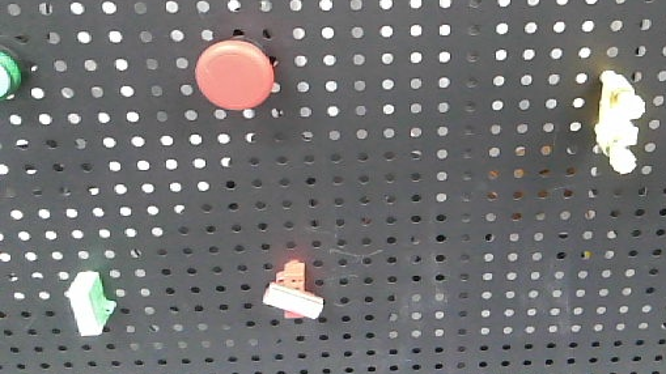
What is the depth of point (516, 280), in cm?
43.0
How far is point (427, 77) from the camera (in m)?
0.363
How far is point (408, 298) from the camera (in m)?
0.432
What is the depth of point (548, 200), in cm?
40.3
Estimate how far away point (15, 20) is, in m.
0.332
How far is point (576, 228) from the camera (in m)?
0.413
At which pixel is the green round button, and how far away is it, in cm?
(11, 69), 33.2 cm
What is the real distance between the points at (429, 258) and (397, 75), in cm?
13.0
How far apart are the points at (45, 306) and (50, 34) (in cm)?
19.2
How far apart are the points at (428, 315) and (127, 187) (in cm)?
21.1
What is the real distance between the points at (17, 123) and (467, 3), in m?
0.258
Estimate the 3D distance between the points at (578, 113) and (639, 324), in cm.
17.7
